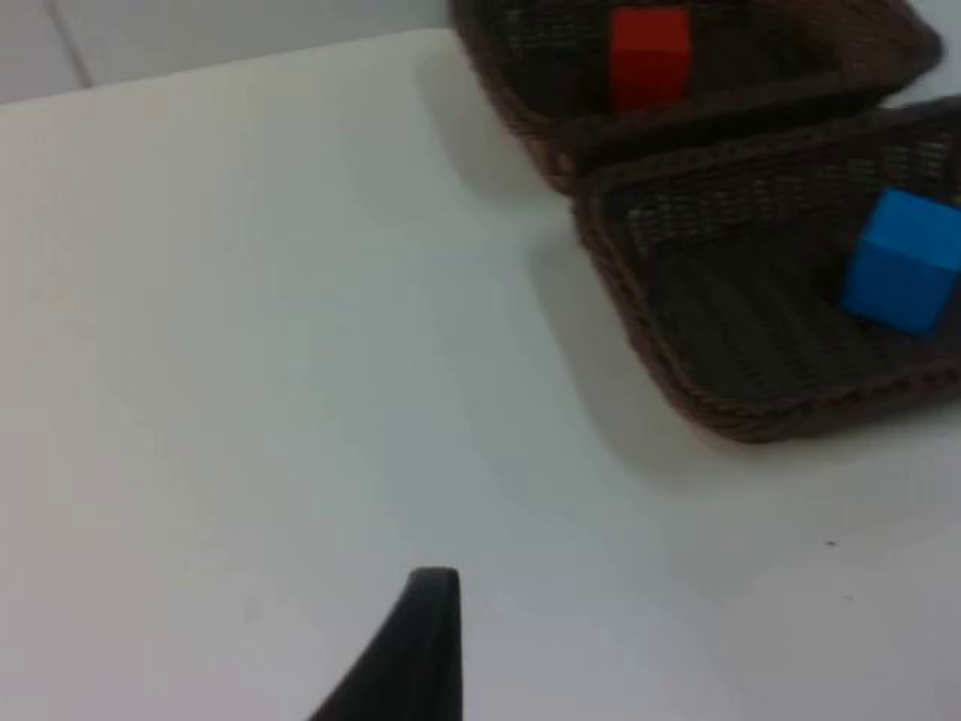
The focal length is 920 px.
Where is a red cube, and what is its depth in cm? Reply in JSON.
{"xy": [649, 36], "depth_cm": 59.8}
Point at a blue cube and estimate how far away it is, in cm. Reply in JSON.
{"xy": [906, 266], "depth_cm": 47.7}
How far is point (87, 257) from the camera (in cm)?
58.0
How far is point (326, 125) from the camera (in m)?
0.664
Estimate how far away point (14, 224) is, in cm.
60.1
